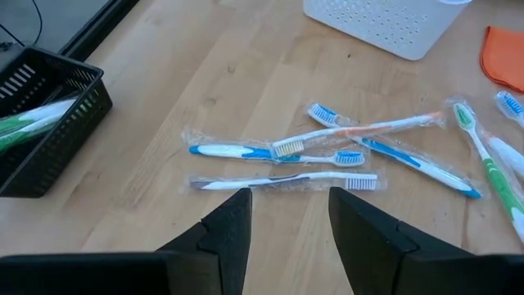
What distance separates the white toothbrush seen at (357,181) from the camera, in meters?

0.259 m or so.

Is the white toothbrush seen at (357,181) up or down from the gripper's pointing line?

It's down in the gripper's frame.

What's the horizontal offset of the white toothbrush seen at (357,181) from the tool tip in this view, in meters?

Something like 0.080 m to the right.

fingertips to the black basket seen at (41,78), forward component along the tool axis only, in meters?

Estimated 0.229 m.

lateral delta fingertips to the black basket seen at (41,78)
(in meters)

It's 0.279 m to the left.

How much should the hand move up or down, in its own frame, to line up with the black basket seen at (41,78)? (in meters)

You'd move 0.029 m up.

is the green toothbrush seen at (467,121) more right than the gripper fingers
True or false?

true

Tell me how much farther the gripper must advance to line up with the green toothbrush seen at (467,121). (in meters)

0.173 m along the approach axis.

